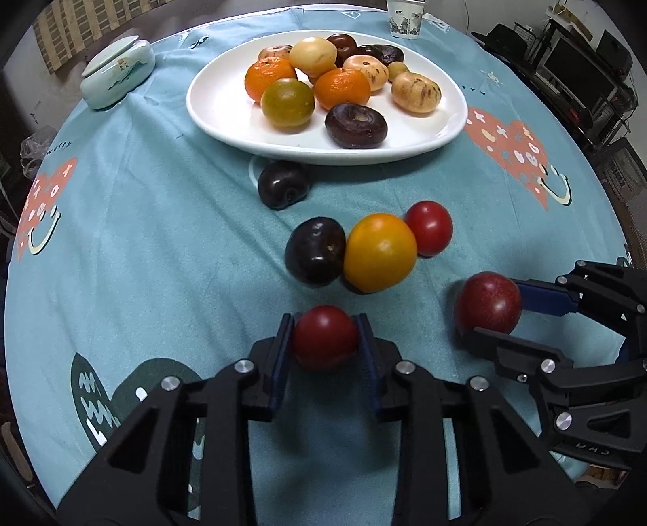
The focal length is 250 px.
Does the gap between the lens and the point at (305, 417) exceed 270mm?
no
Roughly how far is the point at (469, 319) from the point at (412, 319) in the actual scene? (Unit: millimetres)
34mm
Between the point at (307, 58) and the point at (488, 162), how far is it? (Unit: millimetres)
180mm
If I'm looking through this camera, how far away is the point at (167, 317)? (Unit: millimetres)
124mm
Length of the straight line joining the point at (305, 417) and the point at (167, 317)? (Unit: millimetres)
97mm
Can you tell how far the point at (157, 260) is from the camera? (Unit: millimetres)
136mm
